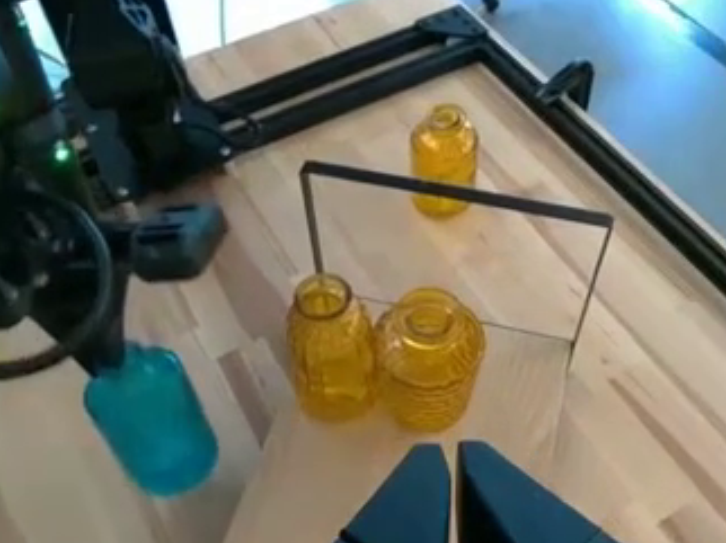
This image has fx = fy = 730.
Judging by the image, how wide do you think the held teal vase is?
(1) 6.2 cm (2) 3.3 cm
Answer: (1)
